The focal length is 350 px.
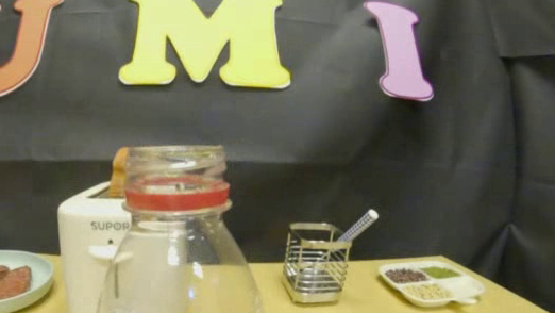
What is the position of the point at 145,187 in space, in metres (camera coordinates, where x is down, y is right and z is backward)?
(0.009, -0.037, -0.092)

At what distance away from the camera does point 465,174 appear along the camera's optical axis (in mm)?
824

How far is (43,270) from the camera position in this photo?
0.357 metres

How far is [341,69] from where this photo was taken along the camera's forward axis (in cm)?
72.9

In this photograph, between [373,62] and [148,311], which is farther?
[373,62]

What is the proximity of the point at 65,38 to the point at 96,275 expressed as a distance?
59.3cm

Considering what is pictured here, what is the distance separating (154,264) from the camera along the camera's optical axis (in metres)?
0.087

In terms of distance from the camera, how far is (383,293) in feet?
1.472

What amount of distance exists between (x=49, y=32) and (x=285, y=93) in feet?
1.683

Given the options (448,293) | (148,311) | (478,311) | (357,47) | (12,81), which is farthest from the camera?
(357,47)

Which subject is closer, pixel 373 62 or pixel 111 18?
pixel 111 18

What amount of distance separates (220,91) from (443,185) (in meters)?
0.581

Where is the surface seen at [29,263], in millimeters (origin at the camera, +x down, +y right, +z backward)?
(161, -340, -370)

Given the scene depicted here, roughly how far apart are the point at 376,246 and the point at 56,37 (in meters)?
0.856

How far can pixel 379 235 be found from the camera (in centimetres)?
73.9

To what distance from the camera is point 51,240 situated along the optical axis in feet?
1.776

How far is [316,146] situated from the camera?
0.694m

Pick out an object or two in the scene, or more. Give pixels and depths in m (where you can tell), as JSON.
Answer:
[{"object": "white tray", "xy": [432, 282], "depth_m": 0.473}, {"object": "white toaster", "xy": [88, 267], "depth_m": 0.250}, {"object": "silver wire rack", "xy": [315, 262]}]
